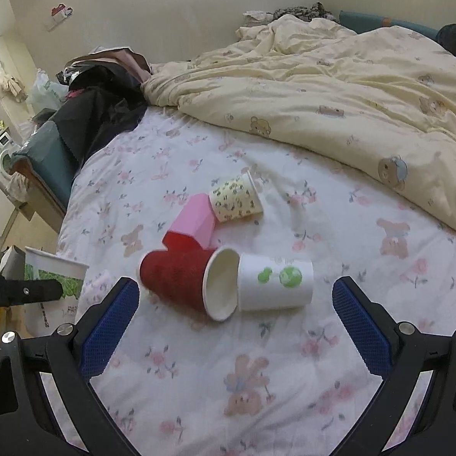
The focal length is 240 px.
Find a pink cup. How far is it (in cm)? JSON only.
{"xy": [192, 229], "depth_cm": 31.2}
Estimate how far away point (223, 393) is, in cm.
20.6
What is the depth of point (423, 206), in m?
0.269
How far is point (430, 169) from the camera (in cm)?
25.8
